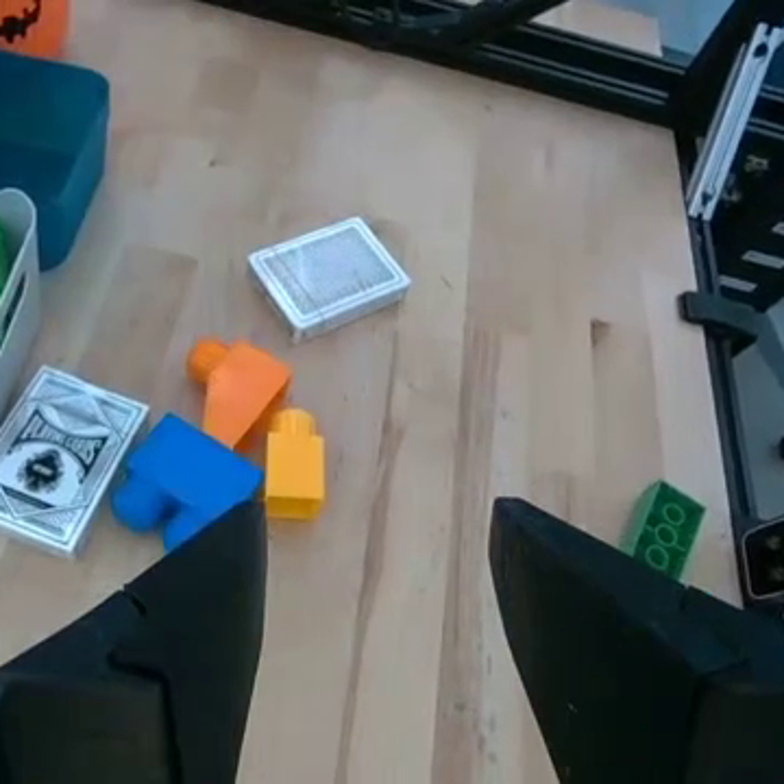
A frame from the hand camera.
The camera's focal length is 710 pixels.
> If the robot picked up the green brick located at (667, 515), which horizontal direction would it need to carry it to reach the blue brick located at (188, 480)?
Left.
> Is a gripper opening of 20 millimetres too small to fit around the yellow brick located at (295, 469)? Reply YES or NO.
YES.
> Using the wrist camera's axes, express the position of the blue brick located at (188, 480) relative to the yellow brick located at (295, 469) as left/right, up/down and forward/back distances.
55 millimetres left, 4 millimetres down and 13 millimetres back.
